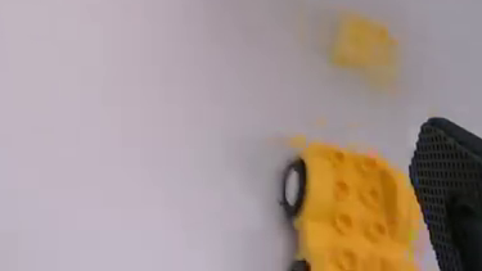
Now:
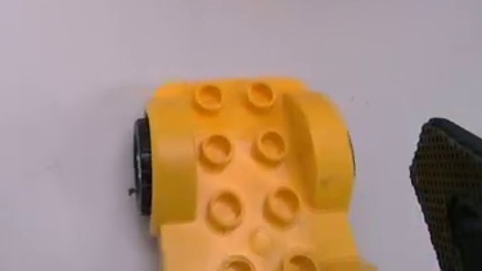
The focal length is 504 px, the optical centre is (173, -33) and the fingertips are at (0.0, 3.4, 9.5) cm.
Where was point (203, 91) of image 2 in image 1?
[335, 154]
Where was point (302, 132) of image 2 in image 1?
[390, 194]
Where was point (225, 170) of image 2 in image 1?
[344, 201]
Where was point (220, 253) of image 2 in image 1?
[339, 246]
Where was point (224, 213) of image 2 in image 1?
[342, 225]
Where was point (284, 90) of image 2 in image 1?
[383, 167]
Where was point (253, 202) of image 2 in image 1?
[359, 224]
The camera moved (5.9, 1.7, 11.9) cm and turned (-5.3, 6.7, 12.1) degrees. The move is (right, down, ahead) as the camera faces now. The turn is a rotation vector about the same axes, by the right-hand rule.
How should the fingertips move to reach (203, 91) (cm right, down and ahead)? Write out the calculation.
Same point in image 1: (335, 154)
Lens distortion: small
With the camera's turn undone = (335, 154) rotated by (5.3, -6.7, -12.1) degrees = (298, 68)
Disparity in x = 298 - 203 = 95 px
Pixels from centre = 298 - 173 = 125 px
Depth = (focal length · move right - pixels from centre · move ahead) / disparity = (504 · 5.9 - 125 · 11.9) / 95 = (2973.6 - 1487.5) / 95 = 1486.1 / 95 = 15.6 cm
Right of the camera = (x - centre x) · depth / focal length = (203 - 173) · 15.6 / 504 = 0.9 cm
Down from the camera = (y - centre y) · depth / focal length = (91 - (-33)) · 15.6 / 504 = 3.8 cm
Offset = (right, down, depth) - fingertips = (0.9, 3.8, 15.6) - (0.0, 3.4, 9.5) = (0.9, 0.4, 6.1) cm
Would the fingertips close on that exact spot? no
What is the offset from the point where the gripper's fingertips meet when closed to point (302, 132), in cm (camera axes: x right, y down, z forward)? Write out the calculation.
Same point in image 1: (390, 194)
Lens distortion: too large to triangulate
Depth ≈ 14.2 cm
Right of the camera = (x - centre x) · depth / focal length = (302 - 173) · 14.2 / 504 = 3.6 cm
Down from the camera = (y - centre y) · depth / focal length = (132 - (-33)) · 14.2 / 504 = 4.6 cm
Offset = (right, down, depth) - fingertips = (3.6, 4.6, 14.2) - (0.0, 3.4, 9.5) = (3.6, 1.2, 4.7) cm
Would the fingertips close on that exact spot? no
